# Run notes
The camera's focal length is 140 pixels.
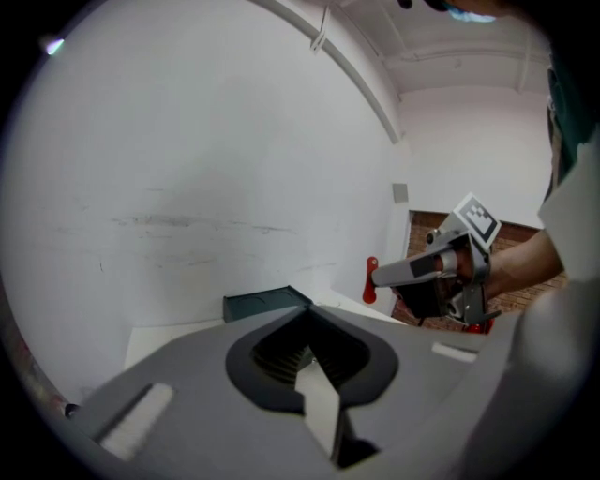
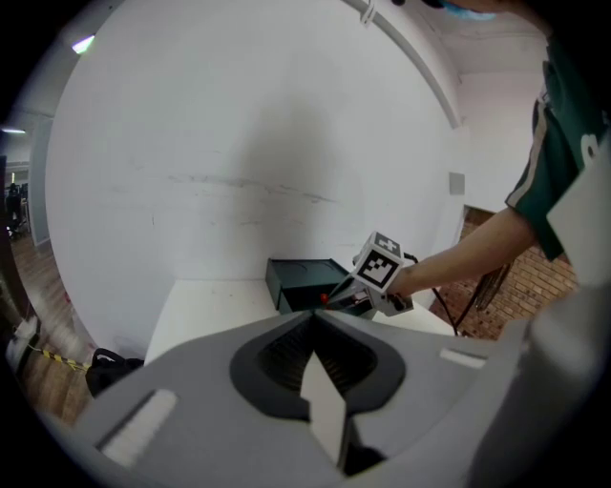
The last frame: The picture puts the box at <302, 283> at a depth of 361 mm.
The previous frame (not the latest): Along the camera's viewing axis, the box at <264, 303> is 388 mm out.
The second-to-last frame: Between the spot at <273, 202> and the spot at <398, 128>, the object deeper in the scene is the spot at <398, 128>.
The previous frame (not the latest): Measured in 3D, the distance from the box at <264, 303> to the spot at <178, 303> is 238 mm.
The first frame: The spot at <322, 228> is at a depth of 599 mm.
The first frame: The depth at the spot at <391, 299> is 1362 mm.
